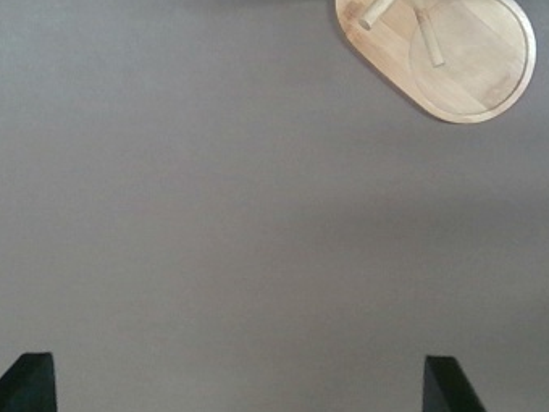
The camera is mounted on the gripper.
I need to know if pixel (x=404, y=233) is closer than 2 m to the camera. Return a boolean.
True
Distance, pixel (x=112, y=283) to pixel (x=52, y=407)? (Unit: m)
0.502
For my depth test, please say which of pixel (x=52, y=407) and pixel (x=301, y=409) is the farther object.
pixel (x=301, y=409)
